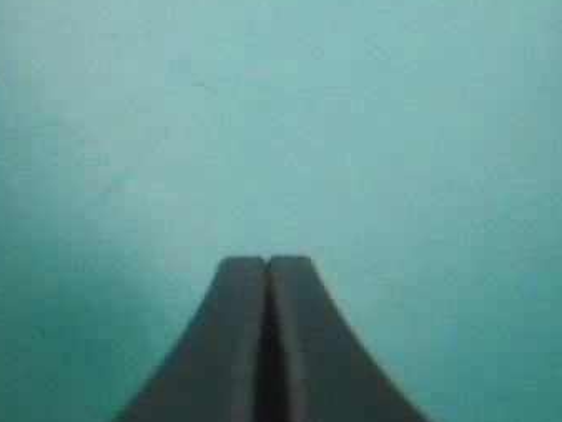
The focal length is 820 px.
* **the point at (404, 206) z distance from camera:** 35.1 cm
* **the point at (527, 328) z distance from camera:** 36.1 cm
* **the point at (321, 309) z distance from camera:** 10.1 cm
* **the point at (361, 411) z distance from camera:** 8.1 cm
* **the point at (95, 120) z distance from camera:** 32.3 cm
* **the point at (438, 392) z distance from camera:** 35.0 cm
